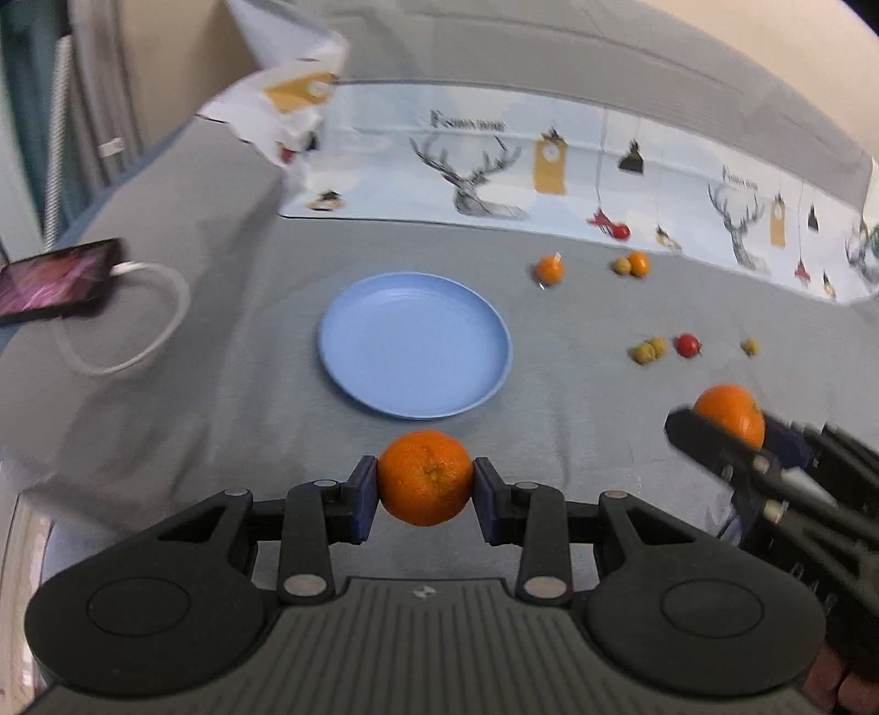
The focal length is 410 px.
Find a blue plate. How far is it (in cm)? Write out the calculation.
Location: (416, 346)
Edge pixels: (319, 346), (511, 346)
Apparent span = 511 − 319 = 192 px
Actual span ≈ 19.4 cm
Distance from the camera = focal length × actual span / apparent span = 410 × 19.4 / 192 = 41.4 cm
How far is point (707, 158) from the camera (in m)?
0.596
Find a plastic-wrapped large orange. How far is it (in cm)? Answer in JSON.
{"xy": [426, 470], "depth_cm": 12.7}
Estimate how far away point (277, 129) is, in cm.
49.5
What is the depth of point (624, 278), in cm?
54.9
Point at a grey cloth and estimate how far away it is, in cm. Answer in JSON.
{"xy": [239, 403], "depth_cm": 36.1}
